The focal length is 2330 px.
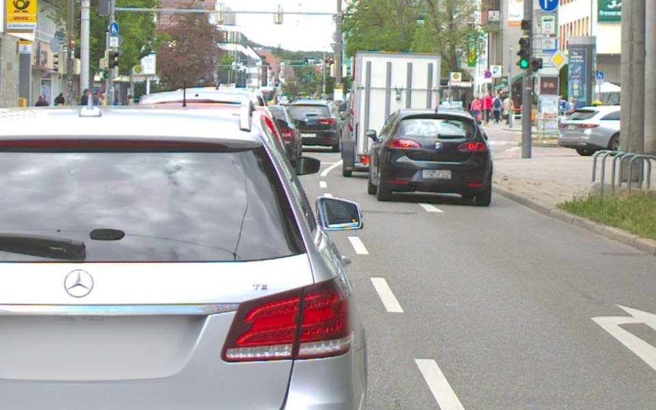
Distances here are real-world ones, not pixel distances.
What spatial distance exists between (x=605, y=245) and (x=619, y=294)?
695 cm

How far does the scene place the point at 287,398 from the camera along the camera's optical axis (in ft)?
23.0

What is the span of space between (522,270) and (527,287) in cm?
155

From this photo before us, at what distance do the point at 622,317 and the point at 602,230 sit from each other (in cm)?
1183

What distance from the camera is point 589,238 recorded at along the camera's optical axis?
27.2 m

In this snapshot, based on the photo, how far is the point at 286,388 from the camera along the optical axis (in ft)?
22.8

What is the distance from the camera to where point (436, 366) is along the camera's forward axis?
13361 mm

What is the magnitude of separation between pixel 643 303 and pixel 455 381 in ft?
19.5

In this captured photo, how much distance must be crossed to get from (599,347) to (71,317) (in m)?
8.37

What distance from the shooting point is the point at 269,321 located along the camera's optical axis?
6922mm

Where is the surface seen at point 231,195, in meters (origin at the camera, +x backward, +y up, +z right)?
(-7.47, 0.03, -0.31)

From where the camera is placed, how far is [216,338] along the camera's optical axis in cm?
695

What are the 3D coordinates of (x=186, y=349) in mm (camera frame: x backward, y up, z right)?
(-6992, -428, -423)

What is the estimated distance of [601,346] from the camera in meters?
14.9

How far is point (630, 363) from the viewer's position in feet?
46.3

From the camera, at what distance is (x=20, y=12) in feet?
252

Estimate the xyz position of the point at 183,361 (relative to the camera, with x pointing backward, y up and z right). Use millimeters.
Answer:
(-6977, -464, -431)
